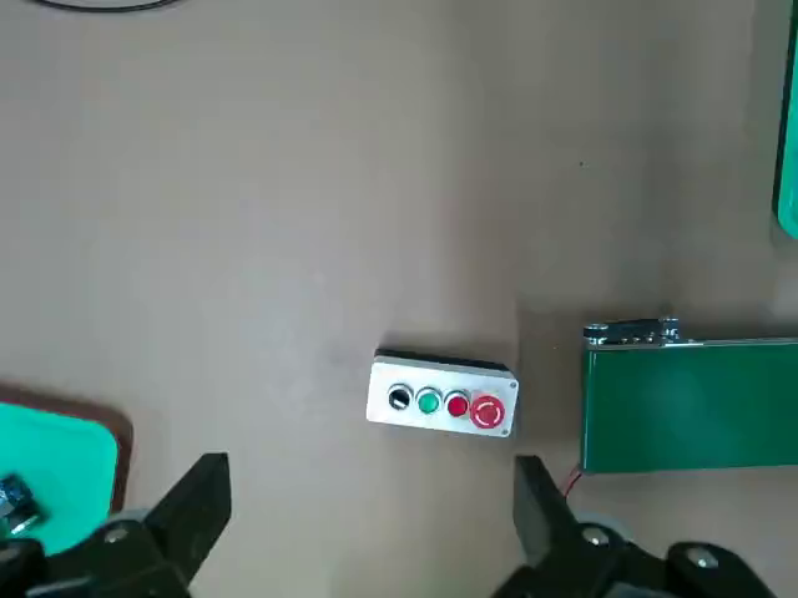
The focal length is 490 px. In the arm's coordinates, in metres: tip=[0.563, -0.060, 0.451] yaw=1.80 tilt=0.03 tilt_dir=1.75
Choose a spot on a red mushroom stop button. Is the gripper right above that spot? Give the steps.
Red mushroom stop button: pixel (486, 410)
Spot straight below the gripper: (389, 300)
Gap right in the image ≈ 0.108 m
Gap up in the image ≈ -0.115 m
Image right, in the arm's axes = (cos(yaw), sin(yaw)) = (cos(1.80), sin(1.80)) = (-0.227, 0.974)
Image up, in the arm's axes = (-sin(yaw), cos(yaw)) = (-0.974, -0.227)
Move = gap right · image right + gap up · image up = 0.108 · (-0.227, 0.974) + (-0.115) · (-0.974, -0.227) = (0.087, 0.131) m
New position = tip + move = (0.563, -0.060) + (0.087, 0.131) = (0.650, 0.071) m
Distance to move = √(0.087² + 0.131²) = 0.157 m
Lined up (within 0.02 m)? 0.157 ≥ 0.02, so no
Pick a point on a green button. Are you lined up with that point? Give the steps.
Green button: pixel (428, 399)
Spot straight below the gripper: (389, 300)
Gap right in the image ≈ 0.042 m
Gap up in the image ≈ -0.104 m
Image right, in the arm's axes = (cos(yaw), sin(yaw)) = (cos(1.80), sin(1.80)) = (-0.227, 0.974)
Image up, in the arm's axes = (-sin(yaw), cos(yaw)) = (-0.974, -0.227)
Move = gap right · image right + gap up · image up = 0.042 · (-0.227, 0.974) + (-0.104) · (-0.974, -0.227) = (0.092, 0.065) m
New position = tip + move = (0.563, -0.060) + (0.092, 0.065) = (0.655, 0.005) m
Distance to move = √(0.092² + 0.065²) = 0.113 m
Lined up (within 0.02 m)? 0.113 ≥ 0.02, so no
